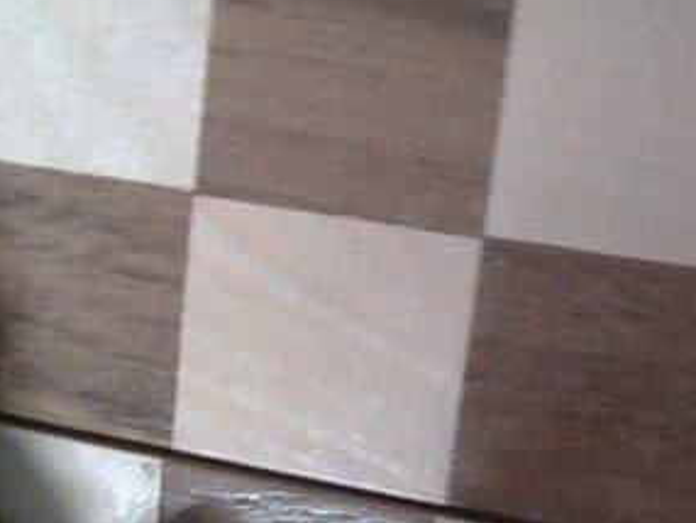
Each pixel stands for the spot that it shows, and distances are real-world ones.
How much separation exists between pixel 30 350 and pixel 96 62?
0.106 ft

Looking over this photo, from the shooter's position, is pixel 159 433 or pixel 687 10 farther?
pixel 159 433

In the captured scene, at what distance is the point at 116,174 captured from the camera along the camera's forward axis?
104mm

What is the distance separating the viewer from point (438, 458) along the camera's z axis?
9.5 centimetres

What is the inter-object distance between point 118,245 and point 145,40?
2.1 centimetres

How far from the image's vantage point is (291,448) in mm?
100

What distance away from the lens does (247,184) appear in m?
0.10

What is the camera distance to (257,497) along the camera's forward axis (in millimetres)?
102

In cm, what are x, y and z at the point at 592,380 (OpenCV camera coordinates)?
(2.4, 1.1, 9.0)

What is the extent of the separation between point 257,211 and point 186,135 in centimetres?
1.1

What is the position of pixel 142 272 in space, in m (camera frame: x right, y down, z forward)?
(-0.021, 0.001, 0.104)

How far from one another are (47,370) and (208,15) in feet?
0.14

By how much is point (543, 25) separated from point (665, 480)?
0.147ft

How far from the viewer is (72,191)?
0.11 m

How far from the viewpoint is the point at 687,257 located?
8.6 centimetres

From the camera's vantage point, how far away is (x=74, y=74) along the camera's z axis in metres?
0.10

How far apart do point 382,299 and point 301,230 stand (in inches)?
0.42

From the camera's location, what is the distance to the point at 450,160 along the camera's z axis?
0.304 ft

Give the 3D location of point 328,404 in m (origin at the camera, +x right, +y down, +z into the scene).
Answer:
(-0.002, 0.015, 0.099)
